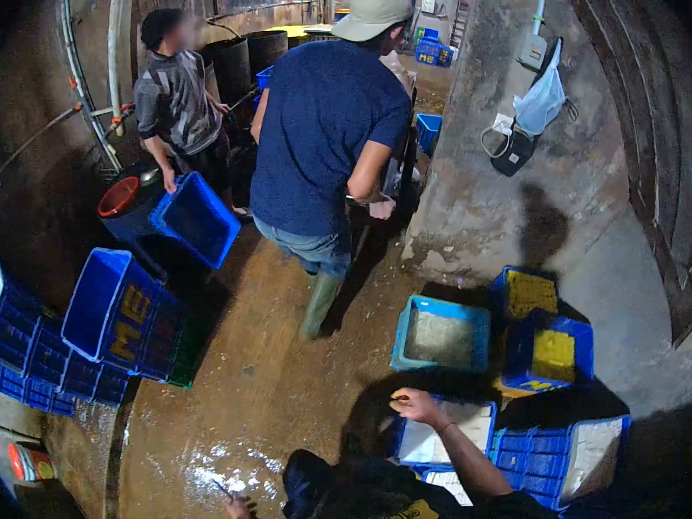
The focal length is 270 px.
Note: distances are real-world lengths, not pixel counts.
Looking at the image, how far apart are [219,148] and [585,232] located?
207.6 cm

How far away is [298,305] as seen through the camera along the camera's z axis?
61.04 inches

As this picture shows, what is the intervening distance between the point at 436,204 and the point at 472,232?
0.293m

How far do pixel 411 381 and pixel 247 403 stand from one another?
89.6cm

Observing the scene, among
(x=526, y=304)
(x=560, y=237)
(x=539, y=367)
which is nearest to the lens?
(x=539, y=367)

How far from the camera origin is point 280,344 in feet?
4.620

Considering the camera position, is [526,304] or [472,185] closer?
[472,185]

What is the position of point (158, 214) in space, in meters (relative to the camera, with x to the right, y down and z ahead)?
(-0.892, -0.215, 1.032)

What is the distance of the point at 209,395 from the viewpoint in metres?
1.186

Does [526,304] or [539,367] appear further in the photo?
[526,304]

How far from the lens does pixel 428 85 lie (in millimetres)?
3992

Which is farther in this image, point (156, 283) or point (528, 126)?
point (156, 283)

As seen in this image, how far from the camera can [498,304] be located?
1.212 meters

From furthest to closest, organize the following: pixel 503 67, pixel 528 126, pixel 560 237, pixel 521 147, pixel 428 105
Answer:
1. pixel 428 105
2. pixel 560 237
3. pixel 521 147
4. pixel 528 126
5. pixel 503 67

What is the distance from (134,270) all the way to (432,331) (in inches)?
58.55

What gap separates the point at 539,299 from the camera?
1325 millimetres

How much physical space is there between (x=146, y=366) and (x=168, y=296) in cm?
36.8

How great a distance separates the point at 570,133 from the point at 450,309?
1.083 m

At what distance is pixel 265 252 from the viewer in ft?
5.805

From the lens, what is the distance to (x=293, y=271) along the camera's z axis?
1699 mm

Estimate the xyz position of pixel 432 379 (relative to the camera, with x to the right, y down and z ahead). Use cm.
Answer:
(47.7, 66.1, 131.7)

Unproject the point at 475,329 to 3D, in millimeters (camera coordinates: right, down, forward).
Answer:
(688, 369, 1268)

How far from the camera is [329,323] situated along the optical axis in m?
1.467
